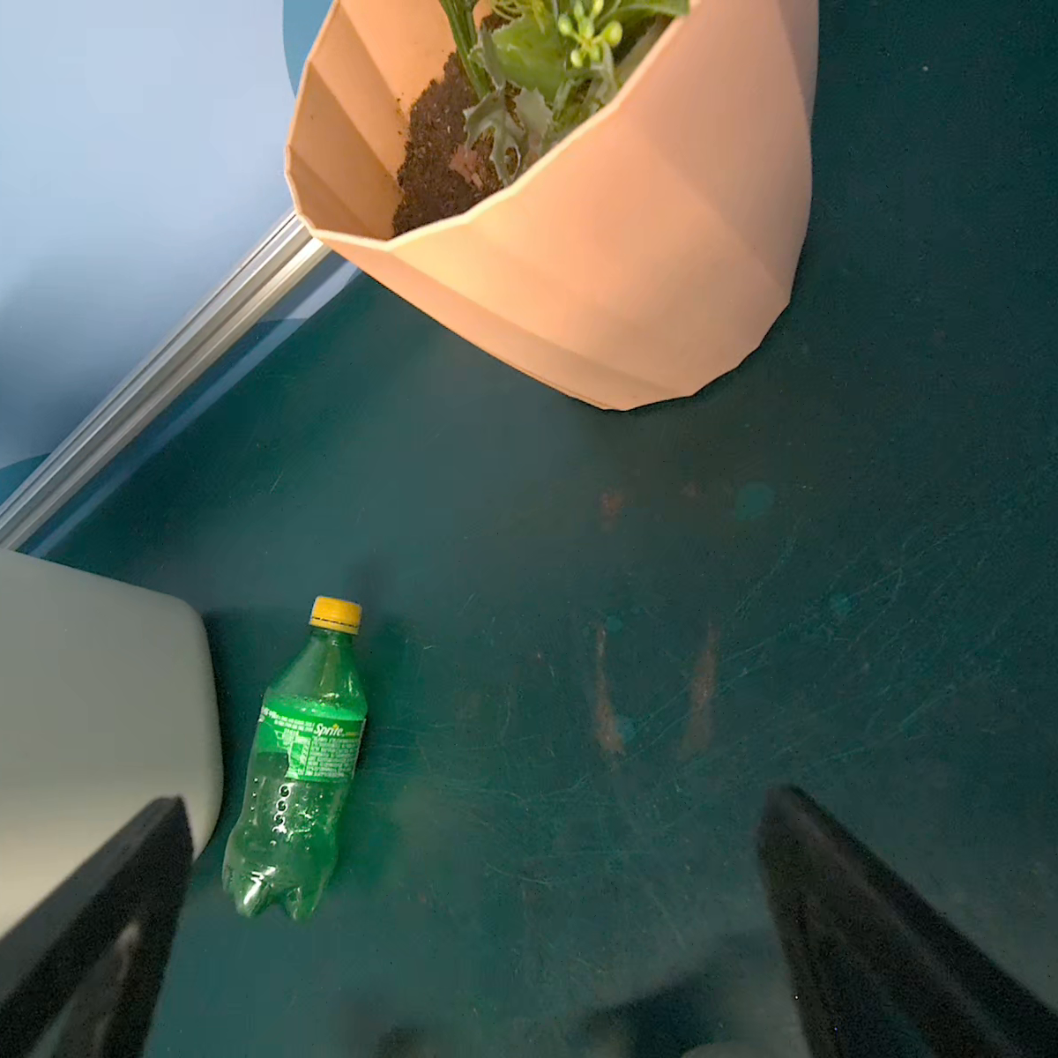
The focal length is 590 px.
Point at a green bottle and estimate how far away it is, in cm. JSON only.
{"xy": [279, 853], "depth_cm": 31.5}
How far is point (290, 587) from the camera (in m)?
0.451
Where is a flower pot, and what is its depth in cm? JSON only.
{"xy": [614, 273], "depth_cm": 19.9}
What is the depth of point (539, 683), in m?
0.311
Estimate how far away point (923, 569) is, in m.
0.231
